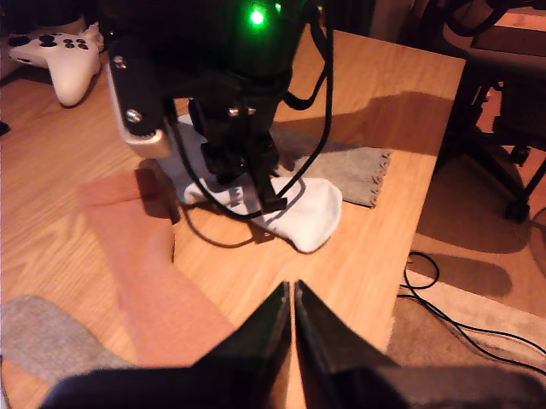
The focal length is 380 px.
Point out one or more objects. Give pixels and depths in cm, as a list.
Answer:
- white game controller (60, 55): 45.4 cm

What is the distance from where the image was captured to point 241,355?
0.08m

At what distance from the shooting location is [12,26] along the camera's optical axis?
1.630 feet

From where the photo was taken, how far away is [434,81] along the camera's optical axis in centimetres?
54.4

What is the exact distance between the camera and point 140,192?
35.0 cm

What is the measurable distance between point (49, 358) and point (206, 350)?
10.6 cm

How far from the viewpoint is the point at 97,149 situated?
410mm

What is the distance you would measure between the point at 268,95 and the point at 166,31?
0.07 m

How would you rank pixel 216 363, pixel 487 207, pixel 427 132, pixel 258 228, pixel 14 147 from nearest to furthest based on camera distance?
pixel 216 363, pixel 258 228, pixel 14 147, pixel 427 132, pixel 487 207

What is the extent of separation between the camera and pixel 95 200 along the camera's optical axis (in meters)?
0.34

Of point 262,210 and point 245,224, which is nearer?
point 262,210

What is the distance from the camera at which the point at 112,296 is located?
29.5cm

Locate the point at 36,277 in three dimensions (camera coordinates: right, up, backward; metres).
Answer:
(-0.189, -0.053, -0.303)

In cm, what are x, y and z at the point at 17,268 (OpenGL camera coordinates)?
(-20.7, -4.7, -30.6)

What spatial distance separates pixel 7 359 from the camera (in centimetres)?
25.6

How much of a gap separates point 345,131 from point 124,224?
266 mm

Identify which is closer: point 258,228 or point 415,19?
point 258,228

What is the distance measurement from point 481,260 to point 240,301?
1221 millimetres
